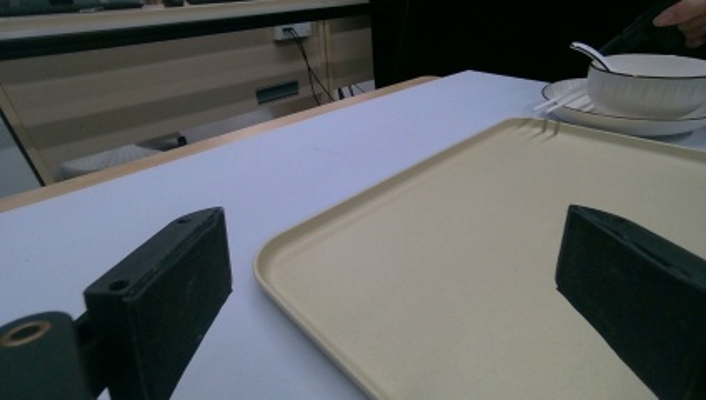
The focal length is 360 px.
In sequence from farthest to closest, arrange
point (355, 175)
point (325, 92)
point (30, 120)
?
point (325, 92) → point (30, 120) → point (355, 175)

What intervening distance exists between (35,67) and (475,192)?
1.304 meters

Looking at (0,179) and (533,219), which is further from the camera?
(0,179)

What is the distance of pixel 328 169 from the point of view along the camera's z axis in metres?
0.370

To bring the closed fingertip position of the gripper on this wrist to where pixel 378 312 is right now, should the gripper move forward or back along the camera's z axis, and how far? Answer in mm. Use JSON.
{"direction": "forward", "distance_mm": 92}

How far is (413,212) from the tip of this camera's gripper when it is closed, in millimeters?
181

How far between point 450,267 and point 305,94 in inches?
57.96

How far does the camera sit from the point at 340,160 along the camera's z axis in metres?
0.387

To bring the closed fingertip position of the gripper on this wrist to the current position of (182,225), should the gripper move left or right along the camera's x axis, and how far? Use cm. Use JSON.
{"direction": "left", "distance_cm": 4.9}

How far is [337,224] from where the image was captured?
0.924ft

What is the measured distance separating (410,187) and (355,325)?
0.519 feet

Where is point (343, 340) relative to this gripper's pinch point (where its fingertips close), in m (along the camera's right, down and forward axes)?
(-0.015, 0.067, 0.077)

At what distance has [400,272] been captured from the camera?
0.765ft

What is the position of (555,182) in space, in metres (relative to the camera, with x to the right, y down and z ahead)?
(0.178, -0.016, 0.318)

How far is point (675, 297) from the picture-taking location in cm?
6.3

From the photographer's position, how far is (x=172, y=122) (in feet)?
4.318

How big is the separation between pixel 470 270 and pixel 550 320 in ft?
0.172

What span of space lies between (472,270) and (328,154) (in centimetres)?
22.3

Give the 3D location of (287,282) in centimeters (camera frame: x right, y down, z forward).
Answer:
(-4.2, 5.2, 23.1)

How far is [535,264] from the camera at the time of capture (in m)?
0.231

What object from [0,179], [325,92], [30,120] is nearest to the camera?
[0,179]

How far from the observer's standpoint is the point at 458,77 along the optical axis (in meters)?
0.674

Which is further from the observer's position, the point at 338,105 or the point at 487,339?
the point at 338,105

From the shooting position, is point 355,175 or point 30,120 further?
point 30,120

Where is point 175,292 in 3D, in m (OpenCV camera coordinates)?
(-0.035, 0.018, 0.070)

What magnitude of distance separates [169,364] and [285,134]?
41.7 centimetres

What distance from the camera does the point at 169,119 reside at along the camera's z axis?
1303 mm
